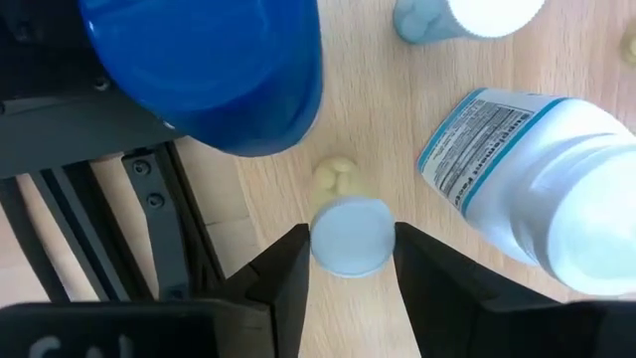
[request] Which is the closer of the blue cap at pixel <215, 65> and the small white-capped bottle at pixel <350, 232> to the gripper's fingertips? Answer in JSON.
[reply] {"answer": "small white-capped bottle"}
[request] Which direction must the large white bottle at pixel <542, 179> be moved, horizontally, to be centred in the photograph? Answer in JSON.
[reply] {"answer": "left"}
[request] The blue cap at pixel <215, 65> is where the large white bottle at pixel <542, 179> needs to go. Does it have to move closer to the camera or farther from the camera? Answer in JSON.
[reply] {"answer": "closer"}
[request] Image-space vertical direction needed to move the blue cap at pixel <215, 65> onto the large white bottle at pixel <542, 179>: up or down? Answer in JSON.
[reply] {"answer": "down"}
